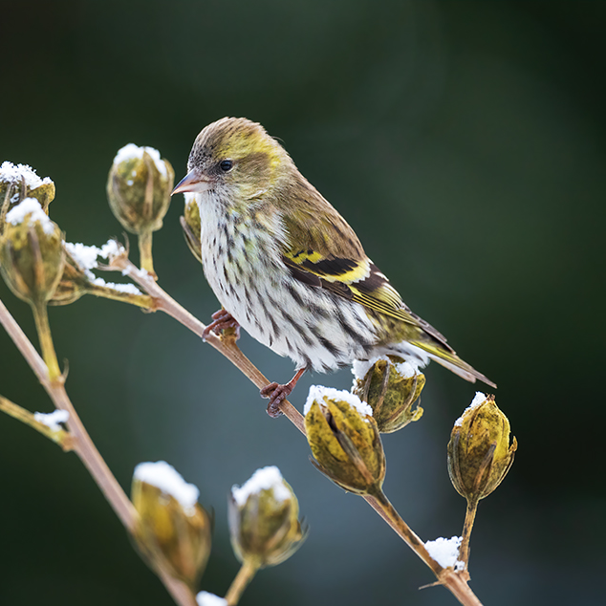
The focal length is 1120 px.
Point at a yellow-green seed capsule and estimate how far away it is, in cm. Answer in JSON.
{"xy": [170, 522], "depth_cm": 28.0}
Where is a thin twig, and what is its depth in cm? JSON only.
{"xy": [211, 339], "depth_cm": 40.4}
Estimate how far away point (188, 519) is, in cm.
28.0
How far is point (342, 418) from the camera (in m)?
0.328
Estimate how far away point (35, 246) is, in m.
0.314
